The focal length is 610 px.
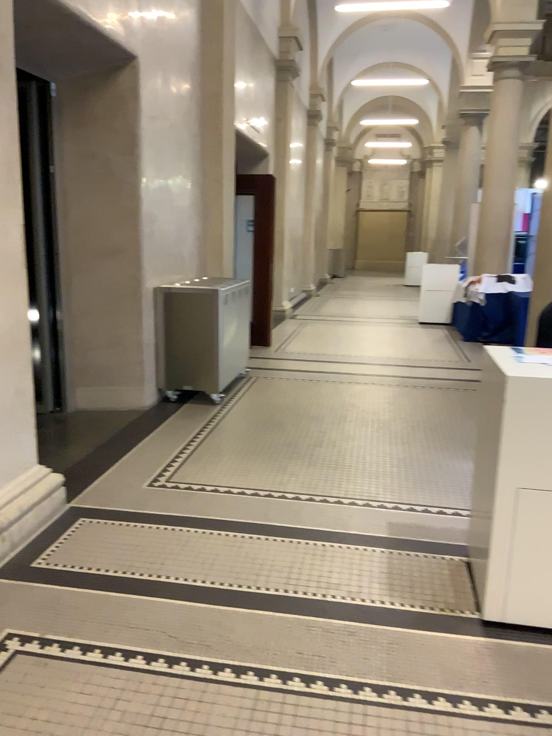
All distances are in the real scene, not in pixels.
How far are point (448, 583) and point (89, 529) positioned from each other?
67.2 inches

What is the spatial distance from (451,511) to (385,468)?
66 centimetres

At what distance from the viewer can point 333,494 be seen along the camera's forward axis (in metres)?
3.50

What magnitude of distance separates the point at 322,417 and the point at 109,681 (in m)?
3.11

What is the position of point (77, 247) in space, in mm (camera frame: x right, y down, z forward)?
(-1554, -888, 4844)

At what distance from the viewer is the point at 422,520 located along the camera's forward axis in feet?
10.4

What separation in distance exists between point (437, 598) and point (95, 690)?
4.44 ft

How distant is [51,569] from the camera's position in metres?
2.65

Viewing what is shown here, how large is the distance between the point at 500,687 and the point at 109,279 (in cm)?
395

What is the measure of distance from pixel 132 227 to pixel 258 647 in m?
3.55

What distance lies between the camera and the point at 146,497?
343cm

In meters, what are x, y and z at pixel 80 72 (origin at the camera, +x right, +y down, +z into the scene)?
(-1.44, -2.14, 4.56)

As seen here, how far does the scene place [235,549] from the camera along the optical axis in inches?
113

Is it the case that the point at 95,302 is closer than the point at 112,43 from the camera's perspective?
No

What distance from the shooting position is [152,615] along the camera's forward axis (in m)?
2.37

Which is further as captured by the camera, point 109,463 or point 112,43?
point 112,43

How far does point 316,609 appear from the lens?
2420 millimetres

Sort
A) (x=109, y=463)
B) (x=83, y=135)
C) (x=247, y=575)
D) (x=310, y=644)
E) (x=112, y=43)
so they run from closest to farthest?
(x=310, y=644)
(x=247, y=575)
(x=109, y=463)
(x=112, y=43)
(x=83, y=135)

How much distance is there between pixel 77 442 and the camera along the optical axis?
423 cm

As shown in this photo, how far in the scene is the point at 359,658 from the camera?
84.9 inches

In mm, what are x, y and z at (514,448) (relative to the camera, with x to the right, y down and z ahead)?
(849, 314, 2178)

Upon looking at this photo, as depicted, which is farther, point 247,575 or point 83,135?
point 83,135

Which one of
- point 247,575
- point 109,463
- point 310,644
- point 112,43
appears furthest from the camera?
point 112,43
